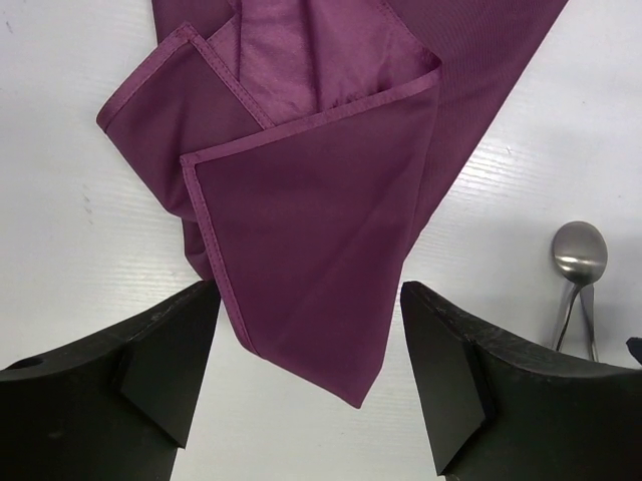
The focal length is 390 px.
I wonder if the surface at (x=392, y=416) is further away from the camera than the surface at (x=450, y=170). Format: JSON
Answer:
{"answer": true}
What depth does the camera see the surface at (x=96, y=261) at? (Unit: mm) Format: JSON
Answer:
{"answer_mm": 268}
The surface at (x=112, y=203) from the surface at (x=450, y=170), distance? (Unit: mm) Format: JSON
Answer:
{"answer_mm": 236}
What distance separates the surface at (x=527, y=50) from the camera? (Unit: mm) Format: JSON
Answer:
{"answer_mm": 273}
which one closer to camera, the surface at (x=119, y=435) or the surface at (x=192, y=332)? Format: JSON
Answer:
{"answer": "surface at (x=119, y=435)"}
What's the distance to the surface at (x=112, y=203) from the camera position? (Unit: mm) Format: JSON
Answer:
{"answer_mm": 261}
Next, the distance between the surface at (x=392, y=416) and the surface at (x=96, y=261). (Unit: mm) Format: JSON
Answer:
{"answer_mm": 262}
